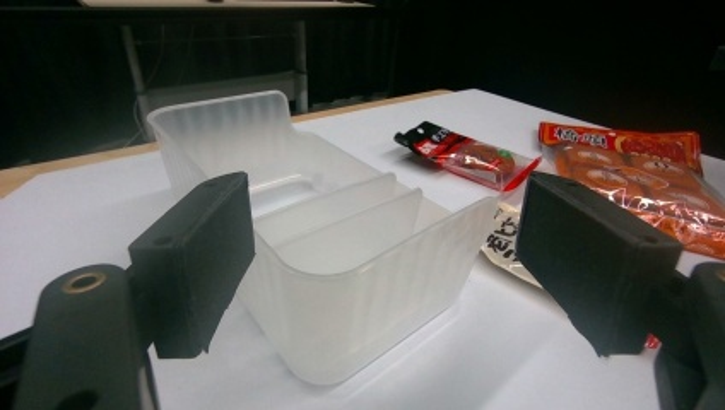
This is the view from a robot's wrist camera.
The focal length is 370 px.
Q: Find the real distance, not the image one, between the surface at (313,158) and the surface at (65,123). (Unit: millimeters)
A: 2025 millimeters or so.
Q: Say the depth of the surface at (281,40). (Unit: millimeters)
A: About 2100 millimeters.
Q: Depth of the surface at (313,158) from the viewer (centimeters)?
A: That's 36.2 centimeters.
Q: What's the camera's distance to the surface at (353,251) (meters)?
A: Roughly 0.247 meters.
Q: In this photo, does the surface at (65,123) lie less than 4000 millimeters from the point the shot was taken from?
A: yes
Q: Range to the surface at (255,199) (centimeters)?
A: Around 35.2 centimeters.
